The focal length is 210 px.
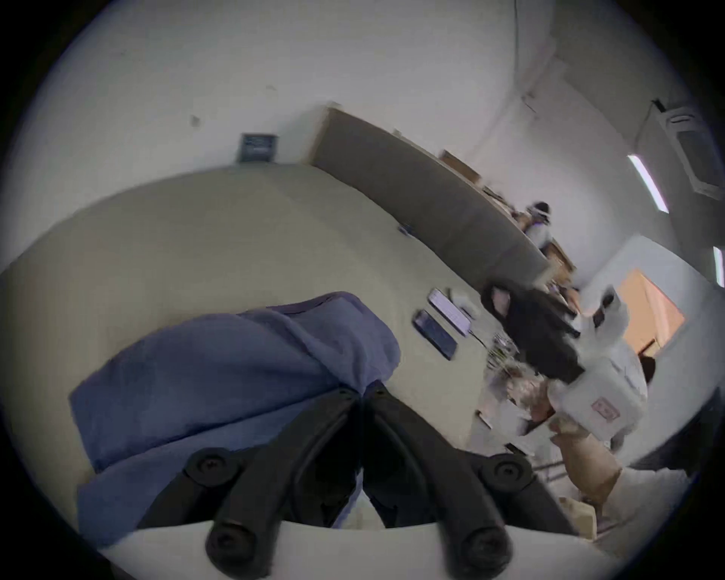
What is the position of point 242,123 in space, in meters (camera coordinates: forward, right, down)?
(0.574, -0.468, -0.651)

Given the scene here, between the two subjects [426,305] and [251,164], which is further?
[251,164]

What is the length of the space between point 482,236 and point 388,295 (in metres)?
0.43

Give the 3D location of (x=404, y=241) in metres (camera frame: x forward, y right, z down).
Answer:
(0.714, 0.144, -0.169)

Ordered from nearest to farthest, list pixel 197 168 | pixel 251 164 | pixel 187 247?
pixel 187 247
pixel 197 168
pixel 251 164

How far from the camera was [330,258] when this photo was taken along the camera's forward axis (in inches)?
20.30

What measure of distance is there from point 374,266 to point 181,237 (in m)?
0.48

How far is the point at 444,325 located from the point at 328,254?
365 millimetres

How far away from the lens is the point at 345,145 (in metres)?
0.78

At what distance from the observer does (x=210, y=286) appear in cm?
32.0

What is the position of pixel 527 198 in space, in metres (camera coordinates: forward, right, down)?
(3.210, 3.303, -1.868)

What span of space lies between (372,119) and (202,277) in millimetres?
1369

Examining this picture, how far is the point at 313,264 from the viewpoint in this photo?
0.48 m

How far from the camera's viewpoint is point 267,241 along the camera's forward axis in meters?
0.45

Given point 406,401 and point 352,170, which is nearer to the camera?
point 406,401

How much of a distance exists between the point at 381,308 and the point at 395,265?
0.581 feet

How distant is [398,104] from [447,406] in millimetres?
1714

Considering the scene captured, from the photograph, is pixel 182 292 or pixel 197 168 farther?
pixel 197 168

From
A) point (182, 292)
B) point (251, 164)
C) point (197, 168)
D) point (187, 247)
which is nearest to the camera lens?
point (182, 292)

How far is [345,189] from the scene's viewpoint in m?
0.79

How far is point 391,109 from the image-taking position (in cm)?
111.2

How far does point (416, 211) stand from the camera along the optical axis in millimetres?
736

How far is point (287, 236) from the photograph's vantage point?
49.5cm
